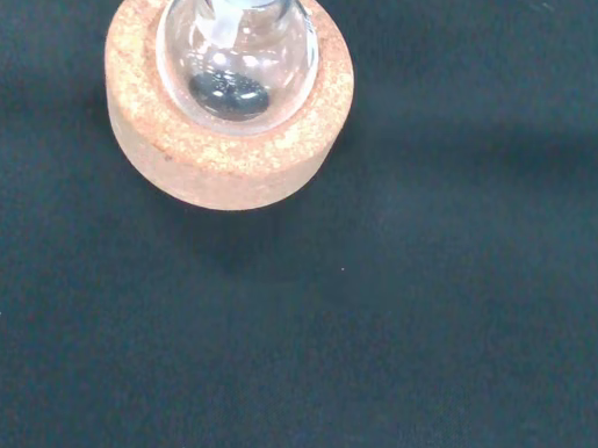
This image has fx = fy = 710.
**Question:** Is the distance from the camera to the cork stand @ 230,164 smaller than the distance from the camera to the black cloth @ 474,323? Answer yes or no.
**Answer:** Yes

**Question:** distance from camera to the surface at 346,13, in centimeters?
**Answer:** It's roughly 27.7 cm from the lens.

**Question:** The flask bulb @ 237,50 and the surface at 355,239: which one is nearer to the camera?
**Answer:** The flask bulb @ 237,50 is closer.

